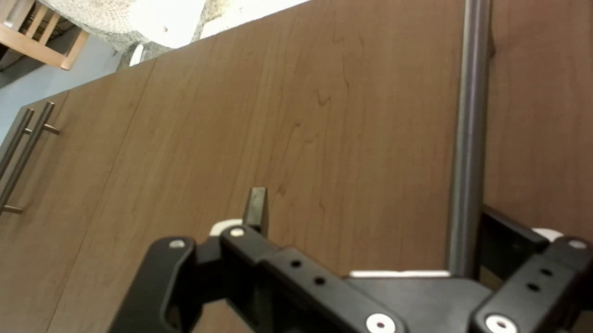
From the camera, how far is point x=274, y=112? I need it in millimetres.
250 millimetres.
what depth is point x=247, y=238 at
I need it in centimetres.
11.2 centimetres.
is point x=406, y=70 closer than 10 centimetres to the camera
Nope.
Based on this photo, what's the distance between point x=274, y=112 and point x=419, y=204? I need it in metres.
0.130 metres.
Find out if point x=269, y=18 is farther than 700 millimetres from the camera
Nope.
